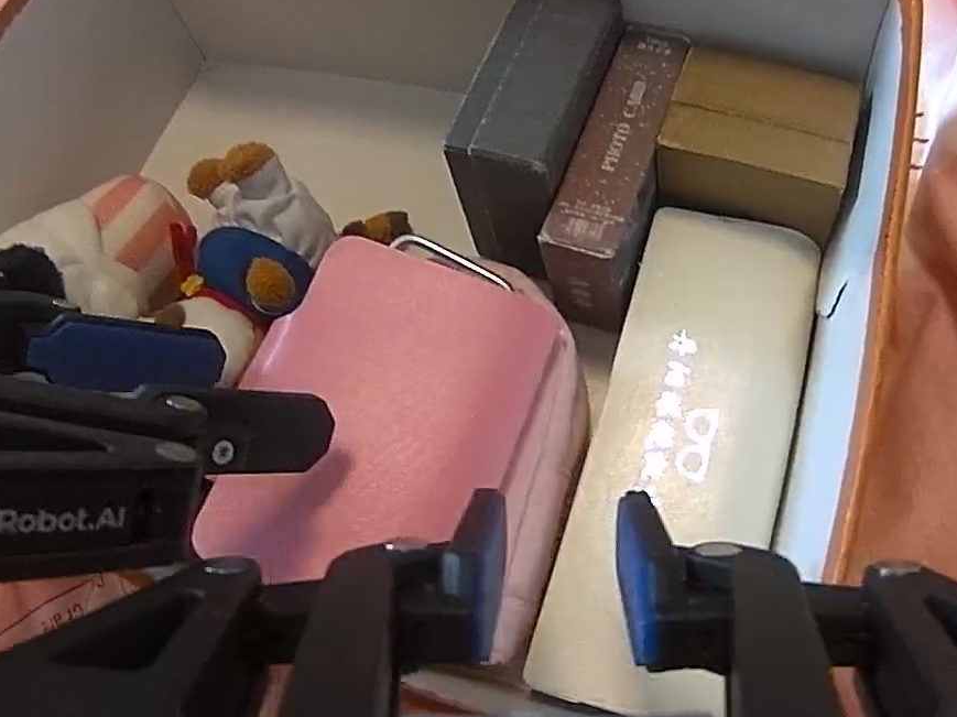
Should a centred tool travel away from or towards the left side of the frame to grab the brown box at (757, 140)? Away from
To move the brown box at (757, 140) toward the middle of the image, do I slide it right or left? Left
